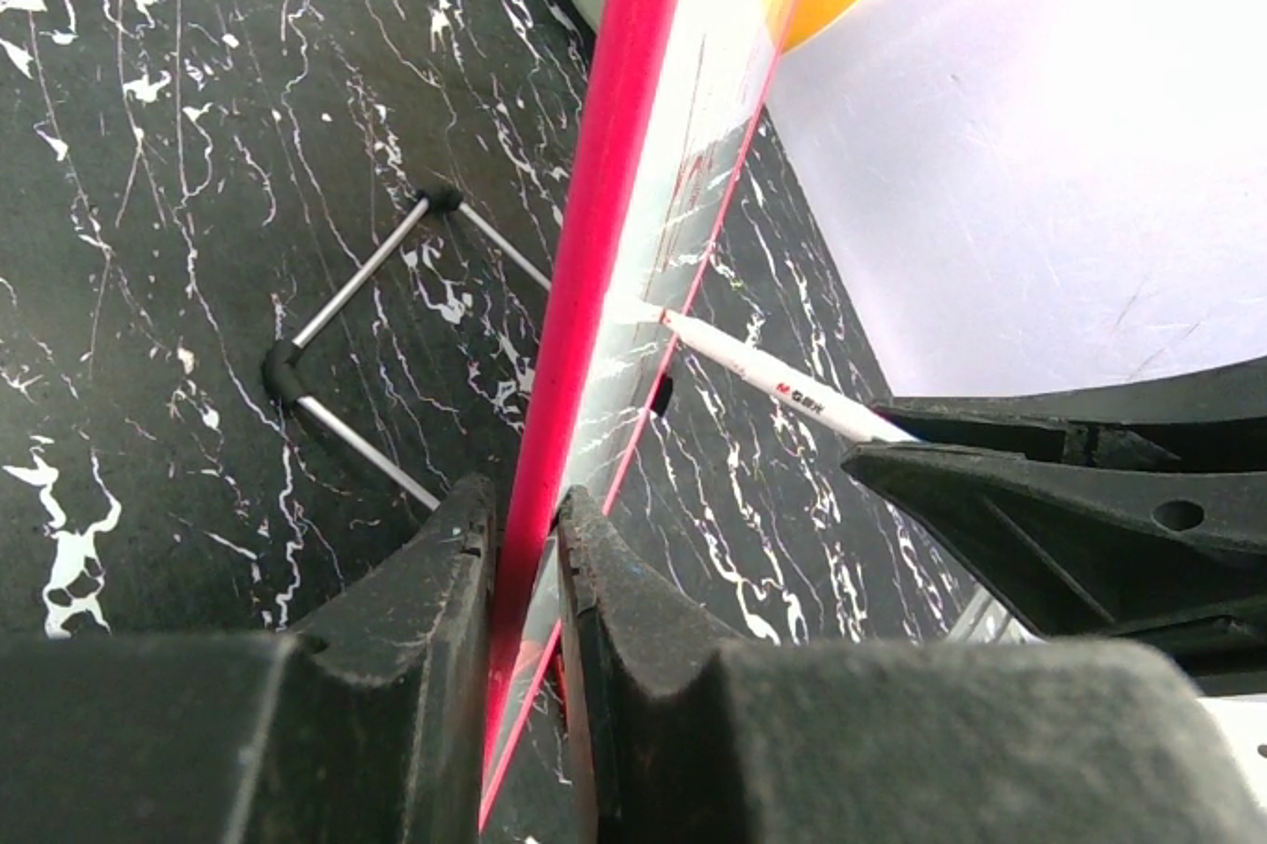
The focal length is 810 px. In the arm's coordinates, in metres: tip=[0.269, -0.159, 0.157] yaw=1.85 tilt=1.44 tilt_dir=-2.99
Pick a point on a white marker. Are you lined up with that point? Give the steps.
White marker: at (757, 367)
Going straight down, the gripper lands at: (186, 635)
Gap right in the picture ≈ 0.091 m
Gap up in the picture ≈ 0.068 m
Picture right, in the arm's axes = (cos(yaw), sin(yaw)) = (cos(1.85), sin(1.85)) = (-0.276, 0.961)
Picture up, in the arm's axes = (-sin(yaw), cos(yaw)) = (-0.961, -0.276)
Move = gap right · picture right + gap up · picture up = 0.091 · (-0.276, 0.961) + 0.068 · (-0.961, -0.276) = (-0.090, 0.069) m
Target = tip + move = (0.269, -0.159) + (-0.090, 0.069) = (0.179, -0.090) m
Distance to move = √((-0.090)² + 0.069²) = 0.113 m
Lined up (within 0.02 m)? 0.113 ≥ 0.02, so no
